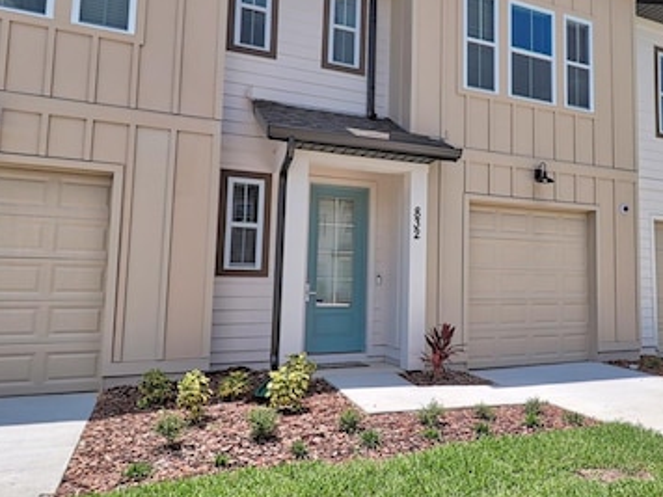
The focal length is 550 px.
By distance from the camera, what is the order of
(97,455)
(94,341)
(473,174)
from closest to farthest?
(97,455) → (94,341) → (473,174)

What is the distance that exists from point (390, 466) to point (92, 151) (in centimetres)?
497

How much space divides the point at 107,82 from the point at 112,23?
0.75 metres

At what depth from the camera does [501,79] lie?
847 cm

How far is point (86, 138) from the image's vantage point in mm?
6854

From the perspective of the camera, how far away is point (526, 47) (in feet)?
28.5

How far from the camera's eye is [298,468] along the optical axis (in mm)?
4138

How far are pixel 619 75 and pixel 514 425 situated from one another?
23.5 ft

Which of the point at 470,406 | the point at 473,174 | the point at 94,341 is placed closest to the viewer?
the point at 470,406

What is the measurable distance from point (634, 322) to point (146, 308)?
761cm

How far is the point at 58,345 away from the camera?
6844 millimetres

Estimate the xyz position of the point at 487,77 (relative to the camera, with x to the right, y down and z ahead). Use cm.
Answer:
(251, -275, 844)

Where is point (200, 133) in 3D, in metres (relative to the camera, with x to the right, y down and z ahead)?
(-1.54, -1.43, 7.20)

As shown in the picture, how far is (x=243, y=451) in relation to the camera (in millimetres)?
4631

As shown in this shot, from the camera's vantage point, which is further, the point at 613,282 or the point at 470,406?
the point at 613,282

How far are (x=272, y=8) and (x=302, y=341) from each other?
480cm

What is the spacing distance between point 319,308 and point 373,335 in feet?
3.06

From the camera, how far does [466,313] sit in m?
7.96

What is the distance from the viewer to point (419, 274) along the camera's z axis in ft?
25.4

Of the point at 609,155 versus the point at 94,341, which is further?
the point at 609,155

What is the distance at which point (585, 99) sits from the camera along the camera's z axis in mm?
8907

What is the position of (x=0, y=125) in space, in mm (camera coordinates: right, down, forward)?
(-3419, -1320, 6629)

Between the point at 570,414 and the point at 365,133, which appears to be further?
the point at 365,133
